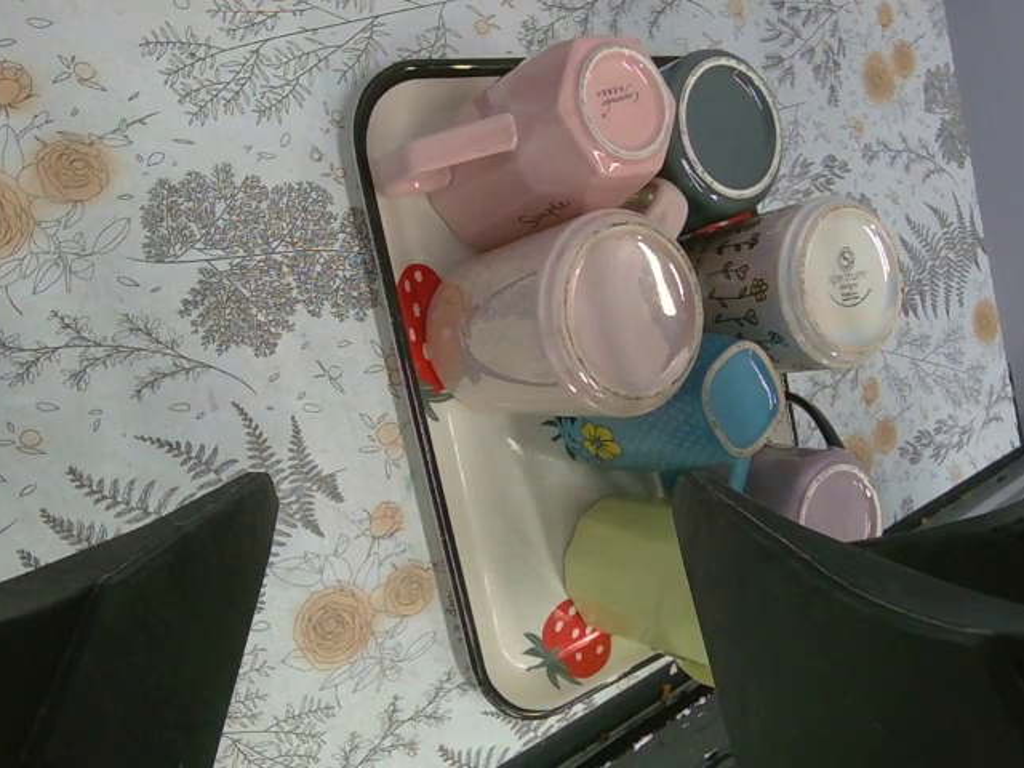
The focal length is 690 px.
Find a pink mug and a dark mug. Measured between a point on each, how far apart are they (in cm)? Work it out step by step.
Pink mug: pixel (552, 144), depth ≈ 28.0 cm
Dark mug: pixel (722, 160), depth ≈ 34.0 cm
Difference across the image ≈ 9.1 cm
Depth difference = 34.0 - 28.0 = 6.0 cm
Distance = √(difference across the image² + depth difference²) = √(9.1² + 6.0²) = 10.9 cm
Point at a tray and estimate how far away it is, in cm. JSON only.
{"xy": [511, 495], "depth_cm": 38.2}
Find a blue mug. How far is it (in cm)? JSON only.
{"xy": [708, 428], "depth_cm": 31.3}
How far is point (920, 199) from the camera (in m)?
0.57
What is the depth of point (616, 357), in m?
0.27
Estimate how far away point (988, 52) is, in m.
0.59
